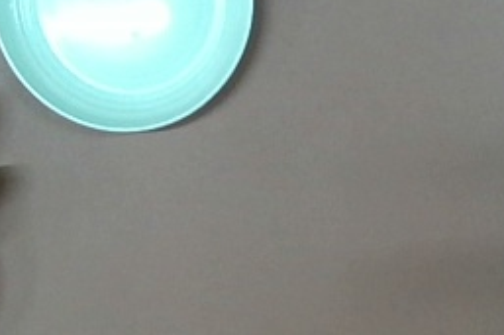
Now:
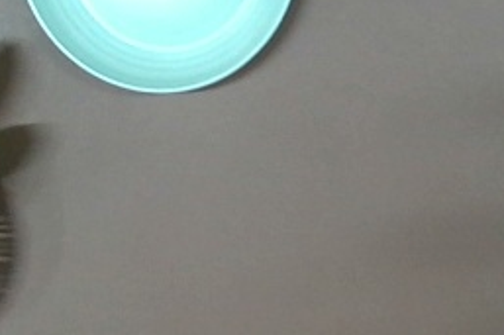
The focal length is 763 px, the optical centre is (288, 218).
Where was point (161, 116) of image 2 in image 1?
[129, 155]
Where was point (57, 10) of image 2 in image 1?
[29, 58]
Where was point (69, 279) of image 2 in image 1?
[43, 314]
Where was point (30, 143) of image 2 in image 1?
[4, 184]
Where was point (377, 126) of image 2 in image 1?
[332, 158]
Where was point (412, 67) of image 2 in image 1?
[362, 102]
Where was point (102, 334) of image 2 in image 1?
out of view
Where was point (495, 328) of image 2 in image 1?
out of view
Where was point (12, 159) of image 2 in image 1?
out of view
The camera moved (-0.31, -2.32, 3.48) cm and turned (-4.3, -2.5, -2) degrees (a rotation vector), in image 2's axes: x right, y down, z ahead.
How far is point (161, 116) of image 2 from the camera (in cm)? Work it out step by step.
Same point in image 1: (129, 155)
Lens distortion: small
Without the rotation = (129, 155) rotated by (4.3, 2.5, 2) degrees = (165, 93)
Disparity in y = 93 - 116 = -23 px
Pixels from centre = 93 - 218 = -125 px
Depth = (focal length * move down - pixels from centre * move ahead) / disparity = (763 * (-2.32) - (-125) * 3.48) / (-23) = (-1770.16 - (-435)) / (-23) = -1335.16 / (-23) = 58.1 cm
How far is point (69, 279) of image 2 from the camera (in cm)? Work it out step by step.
Same point in image 1: (43, 314)
Lens distortion: small
Without the rotation = (43, 314) rotated by (4.3, 2.5, 2) degrees = (78, 248)
Disparity in y = 248 - 279 = -31 px
Pixels from centre = 248 - 218 = 30 px
Depth = (focal length * move down - pixels from centre * move ahead) / disparity = (763 * (-2.32) - 30 * 3.48) / (-31) = (-1770.16 - 104.4) / (-31) = -1874.56 / (-31) = 60.5 cm
